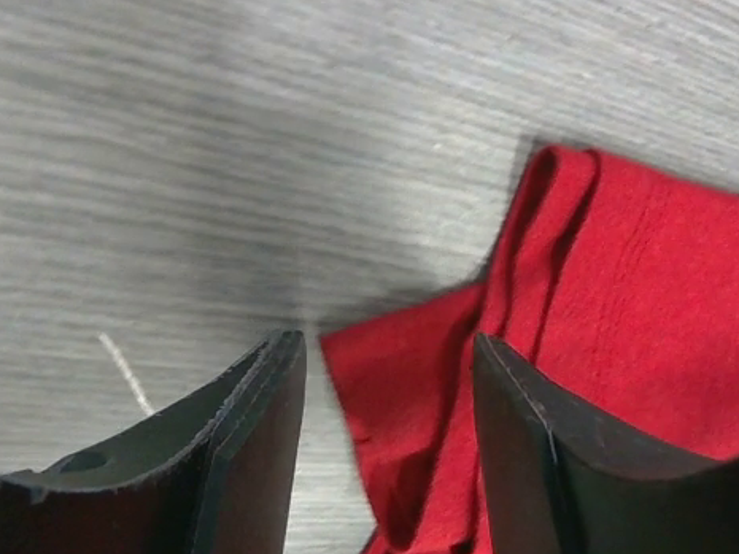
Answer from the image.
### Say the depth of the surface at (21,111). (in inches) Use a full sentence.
From the viewpoint of this photo, the surface at (21,111) is 5 in away.

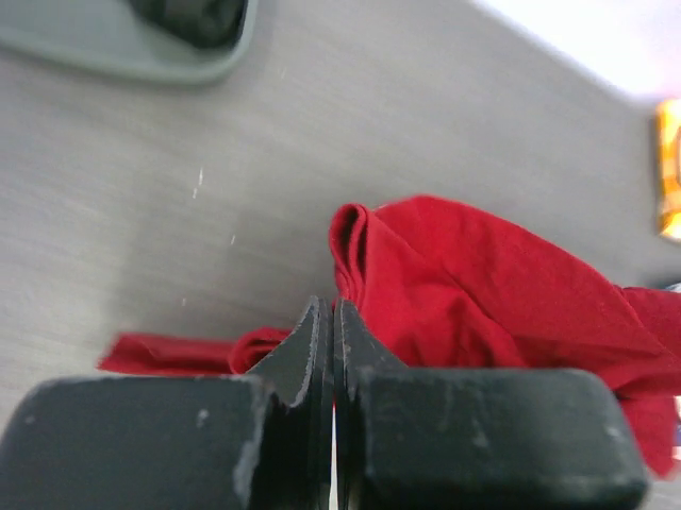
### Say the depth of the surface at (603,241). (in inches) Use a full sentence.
From the viewpoint of this photo, the surface at (603,241) is 23 in away.

